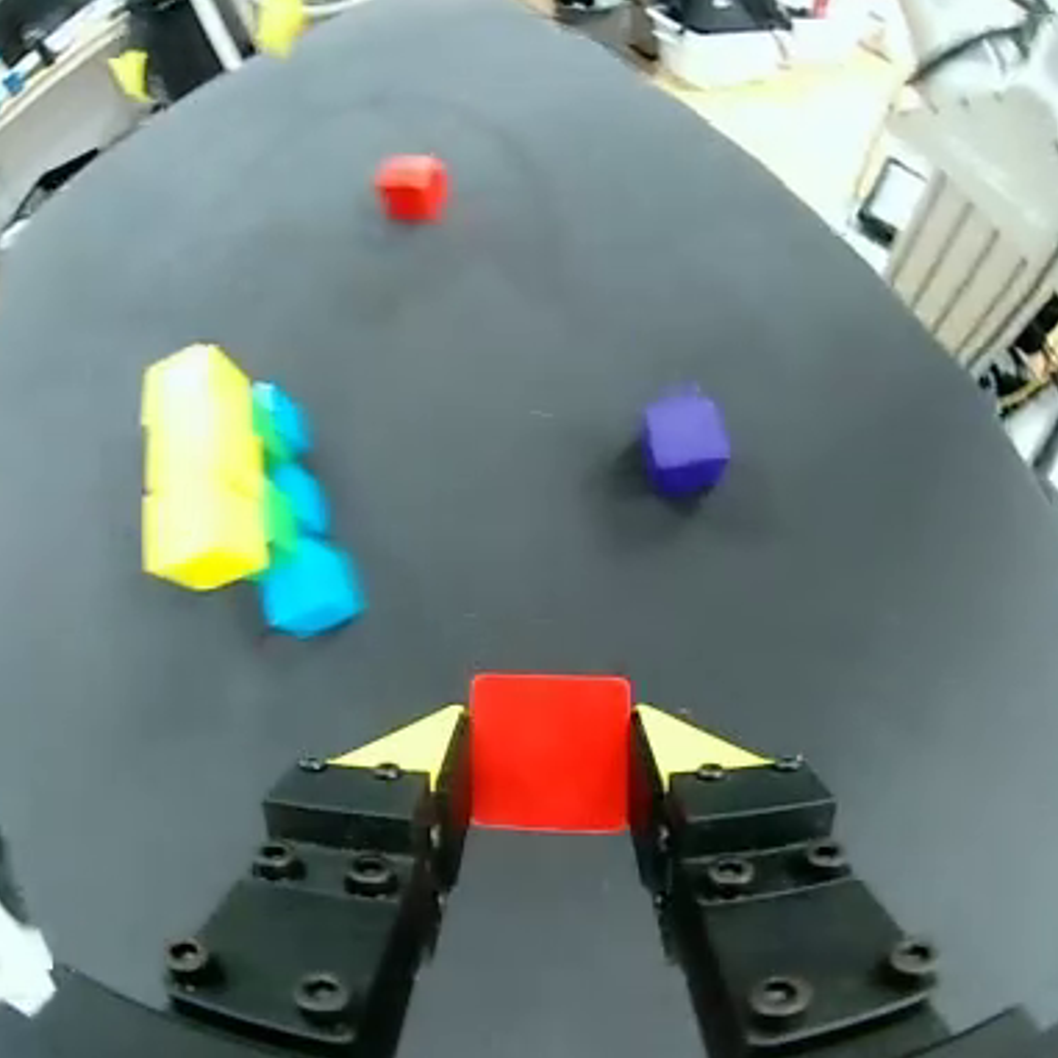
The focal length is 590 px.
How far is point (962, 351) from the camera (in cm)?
53.5
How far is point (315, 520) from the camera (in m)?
0.254
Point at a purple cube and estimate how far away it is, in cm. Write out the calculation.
Position in the image: (681, 426)
Edges: (672, 391), (698, 494)
Size in the image = √((698 - 672)² + (494 - 391)²) = 106 px
True size ≈ 4.5 cm
Depth = focal length × true size / size in the image = 590 × 4.5 / 106 = 25.0 cm
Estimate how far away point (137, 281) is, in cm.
36.0
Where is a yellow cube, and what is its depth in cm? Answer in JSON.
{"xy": [201, 534], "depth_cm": 17.2}
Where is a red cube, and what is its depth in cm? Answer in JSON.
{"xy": [412, 181], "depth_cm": 30.7}
